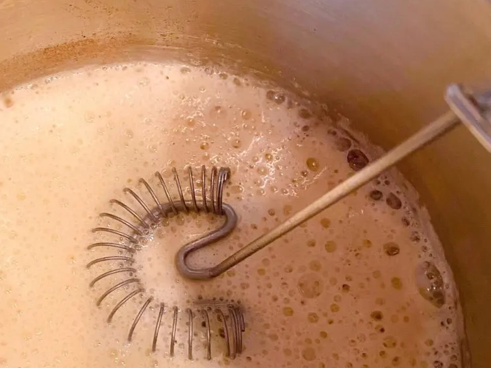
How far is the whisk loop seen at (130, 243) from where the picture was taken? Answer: Estimated at 28.0 cm.
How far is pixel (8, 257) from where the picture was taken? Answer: Estimated at 27.9 cm.
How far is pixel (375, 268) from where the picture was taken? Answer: Estimated at 27.6 cm.
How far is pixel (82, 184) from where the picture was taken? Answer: Estimated at 28.5 cm.
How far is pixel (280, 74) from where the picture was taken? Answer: Estimated at 28.7 cm.
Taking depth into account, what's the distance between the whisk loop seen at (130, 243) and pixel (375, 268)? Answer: Roughly 7.6 cm.
